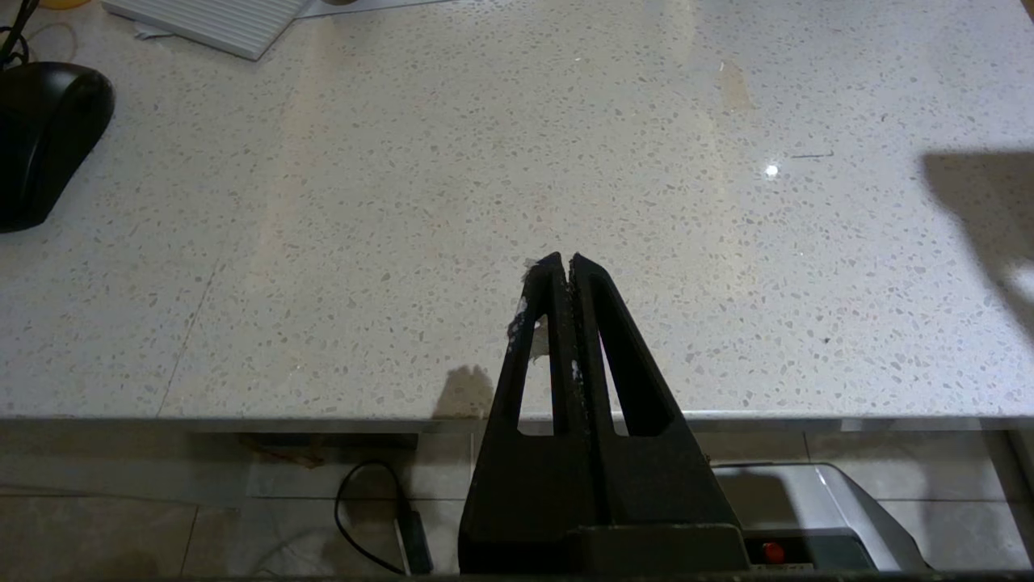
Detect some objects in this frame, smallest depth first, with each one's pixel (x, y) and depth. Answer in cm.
- black computer mouse: [52, 115]; 31.1 cm
- black power adapter: [410, 533]; 105.7 cm

